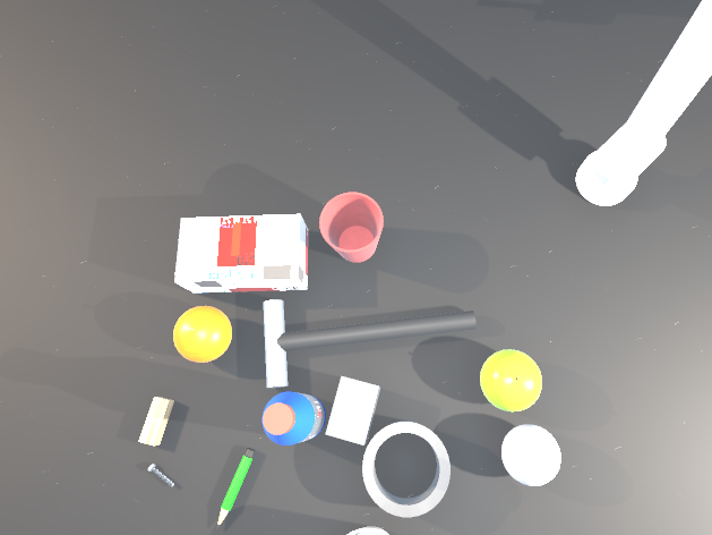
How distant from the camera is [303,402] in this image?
56.0 cm

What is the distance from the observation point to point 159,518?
2.130ft

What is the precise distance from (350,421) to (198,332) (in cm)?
21.2

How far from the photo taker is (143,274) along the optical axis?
73.5cm

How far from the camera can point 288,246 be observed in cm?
66.0

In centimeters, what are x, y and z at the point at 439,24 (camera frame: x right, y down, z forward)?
(13.5, -39.2, 80.9)

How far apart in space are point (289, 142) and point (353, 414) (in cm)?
40.6

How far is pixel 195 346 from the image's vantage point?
63.9 cm

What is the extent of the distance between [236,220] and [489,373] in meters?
0.371

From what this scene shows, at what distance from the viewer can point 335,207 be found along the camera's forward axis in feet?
2.178

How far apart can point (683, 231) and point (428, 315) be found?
14.68 inches

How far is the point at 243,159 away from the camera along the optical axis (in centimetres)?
77.1

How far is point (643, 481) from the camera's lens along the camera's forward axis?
24.19 inches

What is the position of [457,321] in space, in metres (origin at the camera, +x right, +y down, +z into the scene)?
(0.130, 0.068, 0.657)

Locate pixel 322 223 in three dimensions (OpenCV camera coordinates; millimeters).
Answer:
(-42, -54, 641)

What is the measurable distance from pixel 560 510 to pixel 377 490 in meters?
0.222

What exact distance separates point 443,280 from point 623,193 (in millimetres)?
268

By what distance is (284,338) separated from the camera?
669 millimetres
